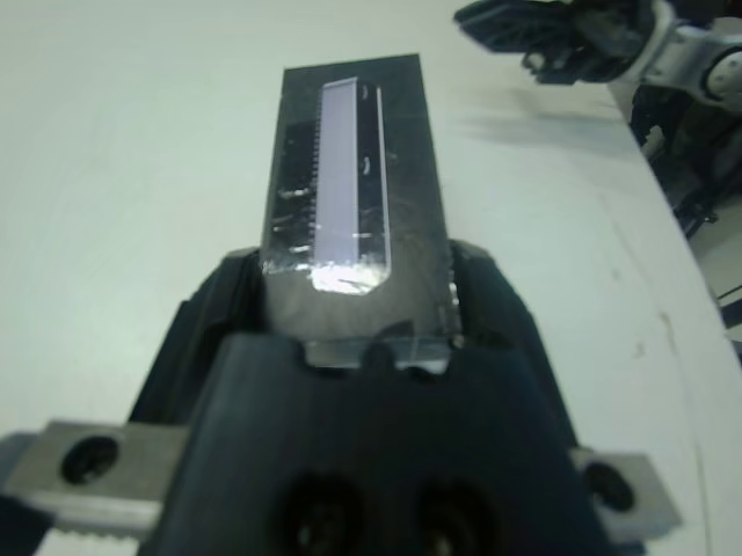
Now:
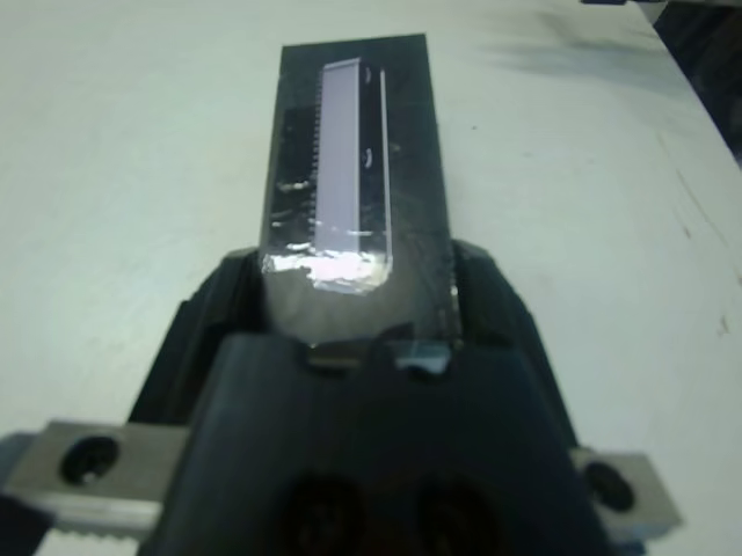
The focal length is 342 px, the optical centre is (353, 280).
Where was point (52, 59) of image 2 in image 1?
[117, 118]
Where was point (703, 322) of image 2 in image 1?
[622, 347]
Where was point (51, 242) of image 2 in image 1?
[118, 262]
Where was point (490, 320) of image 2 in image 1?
on the gripper
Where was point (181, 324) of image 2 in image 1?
on the gripper
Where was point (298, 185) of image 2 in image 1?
moved
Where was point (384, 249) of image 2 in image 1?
moved
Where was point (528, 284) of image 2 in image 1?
hidden
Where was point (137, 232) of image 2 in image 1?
[182, 257]
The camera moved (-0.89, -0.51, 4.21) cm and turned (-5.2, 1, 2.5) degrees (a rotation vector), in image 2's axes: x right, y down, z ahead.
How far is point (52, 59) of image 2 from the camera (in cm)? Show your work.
In image 1: (117, 118)
Lens distortion: too large to triangulate
Estimated depth ≈ 18.3 cm
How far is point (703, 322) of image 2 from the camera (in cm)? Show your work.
In image 1: (622, 347)
Lens distortion: too large to triangulate
Estimated depth ≈ 14.1 cm
